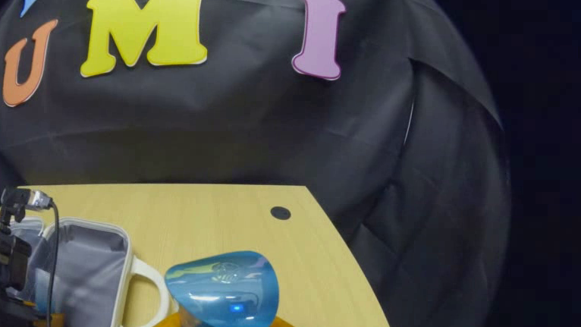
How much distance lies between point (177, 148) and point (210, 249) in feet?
1.086

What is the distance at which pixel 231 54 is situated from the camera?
55.5 centimetres

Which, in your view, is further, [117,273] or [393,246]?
[393,246]

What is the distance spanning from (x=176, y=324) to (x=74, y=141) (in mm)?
691

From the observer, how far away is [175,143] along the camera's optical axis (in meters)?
0.614

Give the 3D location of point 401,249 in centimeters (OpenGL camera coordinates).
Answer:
(50.0, -36.6, -93.9)

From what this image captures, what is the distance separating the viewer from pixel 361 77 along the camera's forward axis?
736 millimetres

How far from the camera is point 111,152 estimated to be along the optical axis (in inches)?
22.20

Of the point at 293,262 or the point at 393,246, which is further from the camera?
the point at 393,246

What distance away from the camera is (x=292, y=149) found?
748 mm

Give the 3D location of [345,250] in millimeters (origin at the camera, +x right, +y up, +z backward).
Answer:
(147, -231, -580)

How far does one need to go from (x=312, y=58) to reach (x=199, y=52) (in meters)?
0.284

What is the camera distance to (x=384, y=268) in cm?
98.7

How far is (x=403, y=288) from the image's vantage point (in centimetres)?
88.5

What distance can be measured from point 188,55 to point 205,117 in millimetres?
192

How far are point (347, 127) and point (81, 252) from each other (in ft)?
2.632

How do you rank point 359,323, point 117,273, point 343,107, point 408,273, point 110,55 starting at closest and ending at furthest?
point 117,273
point 359,323
point 110,55
point 343,107
point 408,273

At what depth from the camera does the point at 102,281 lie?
10.68 inches

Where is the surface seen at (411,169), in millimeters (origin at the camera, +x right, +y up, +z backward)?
(491, 5, -927)

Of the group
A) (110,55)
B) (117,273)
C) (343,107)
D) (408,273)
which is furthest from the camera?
(408,273)

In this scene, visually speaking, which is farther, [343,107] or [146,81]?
[343,107]

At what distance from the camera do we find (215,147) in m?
0.657

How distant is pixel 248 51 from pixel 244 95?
0.134 m
